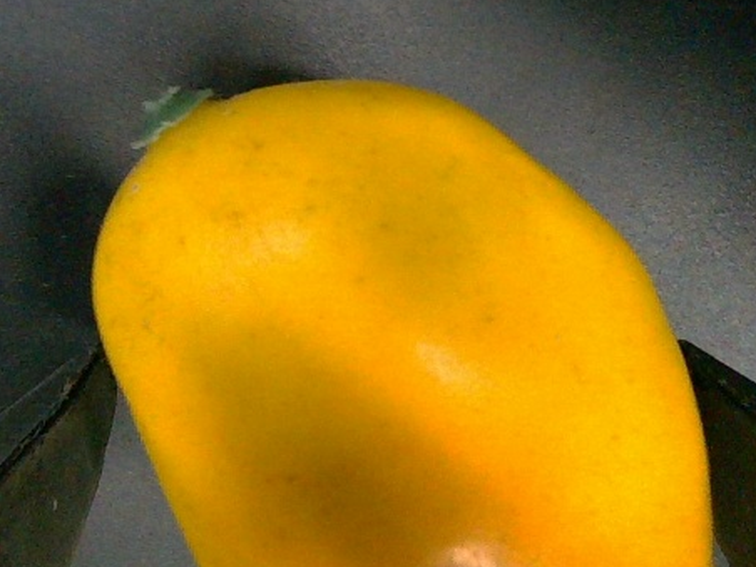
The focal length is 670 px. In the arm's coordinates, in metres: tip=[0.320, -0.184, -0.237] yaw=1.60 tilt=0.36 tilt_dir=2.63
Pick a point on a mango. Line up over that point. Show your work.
Mango: at (402, 352)
Where the gripper would land: (372, 358)
Error right in the picture ≈ -0.007 m (as if seen from straight overhead; perspective puts the point's pixel right of the landing spot)
Error up in the picture ≈ 0.015 m
Picture right, in the arm's axes = (cos(yaw), sin(yaw)) = (cos(1.60), sin(1.60)) = (-0.029, 1.000)
Picture up, in the arm's axes = (-sin(yaw), cos(yaw)) = (-1.000, -0.029)
Move = error right · picture right + error up · picture up = -0.007 · (-0.029, 1.000) + 0.015 · (-1.000, -0.029) = (-0.015, -0.007) m
New position = tip + move = (0.320, -0.184) + (-0.015, -0.007) = (0.305, -0.191) m
Distance to move = √((-0.015)² + (-0.007)²) = 0.017 m
Lined up before the move (within 0.02 m)? 0.017 < 0.02, so yes
